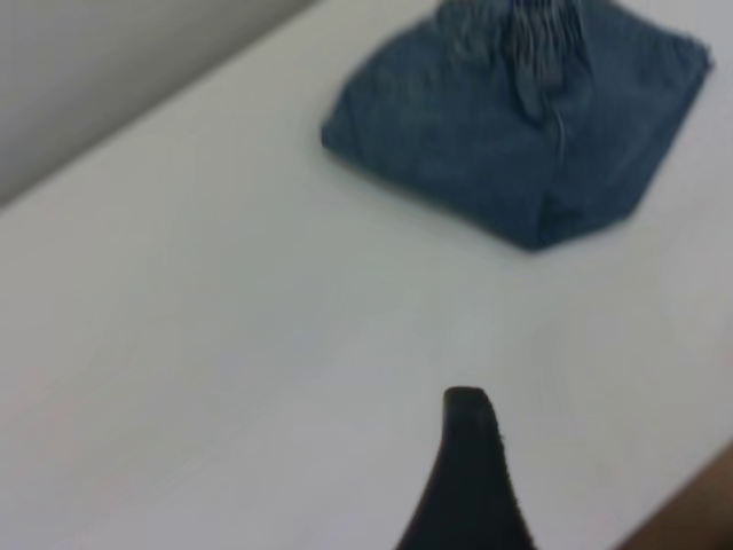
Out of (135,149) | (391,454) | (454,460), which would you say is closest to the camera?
(454,460)

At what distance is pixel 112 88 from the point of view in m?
0.722

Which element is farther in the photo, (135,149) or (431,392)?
(135,149)

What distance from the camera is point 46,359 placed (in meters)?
0.610

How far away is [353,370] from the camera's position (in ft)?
1.869

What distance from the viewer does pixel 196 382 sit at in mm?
584

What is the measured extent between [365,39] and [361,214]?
0.209 m

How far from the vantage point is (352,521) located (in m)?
0.523

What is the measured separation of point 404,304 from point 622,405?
0.612 feet

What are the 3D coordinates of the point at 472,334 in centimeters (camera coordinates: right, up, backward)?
(8.0, -4.0, -57.1)

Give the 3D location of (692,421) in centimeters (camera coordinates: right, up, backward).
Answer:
(23.5, -10.1, -52.4)

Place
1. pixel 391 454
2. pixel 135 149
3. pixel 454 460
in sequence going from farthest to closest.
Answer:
pixel 135 149
pixel 391 454
pixel 454 460

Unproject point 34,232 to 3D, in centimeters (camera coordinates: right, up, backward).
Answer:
(-32.0, 5.0, -66.9)

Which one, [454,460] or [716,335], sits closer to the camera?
[454,460]

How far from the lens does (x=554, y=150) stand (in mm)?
592

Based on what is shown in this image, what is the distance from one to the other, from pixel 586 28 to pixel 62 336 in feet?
1.777

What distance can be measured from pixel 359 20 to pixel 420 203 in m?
0.237

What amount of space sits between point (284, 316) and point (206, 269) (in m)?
0.089

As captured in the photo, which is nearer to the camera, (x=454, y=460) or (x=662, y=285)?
(x=454, y=460)

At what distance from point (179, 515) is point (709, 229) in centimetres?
48.4

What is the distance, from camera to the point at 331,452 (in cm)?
54.5

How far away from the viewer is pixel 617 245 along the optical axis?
59.1 centimetres

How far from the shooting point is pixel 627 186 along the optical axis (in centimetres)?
59.3
